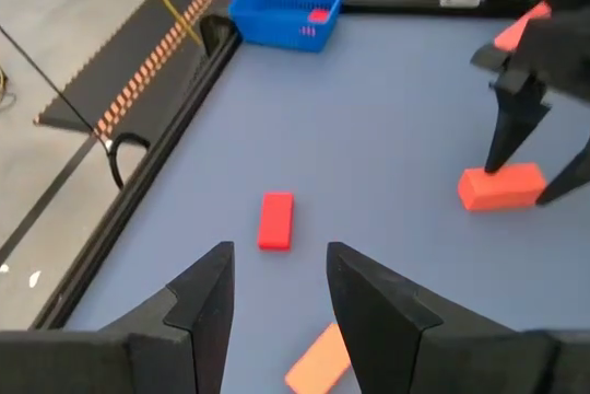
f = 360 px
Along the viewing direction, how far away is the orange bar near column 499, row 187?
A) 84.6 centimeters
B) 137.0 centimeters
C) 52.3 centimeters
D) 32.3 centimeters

D

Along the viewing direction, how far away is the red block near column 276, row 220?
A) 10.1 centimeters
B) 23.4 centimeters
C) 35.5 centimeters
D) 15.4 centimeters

C

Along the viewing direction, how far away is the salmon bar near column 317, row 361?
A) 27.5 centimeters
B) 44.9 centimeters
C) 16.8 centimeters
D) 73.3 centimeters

A

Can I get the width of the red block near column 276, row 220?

3.2 centimeters.

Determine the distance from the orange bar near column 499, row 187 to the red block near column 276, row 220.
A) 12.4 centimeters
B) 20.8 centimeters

B

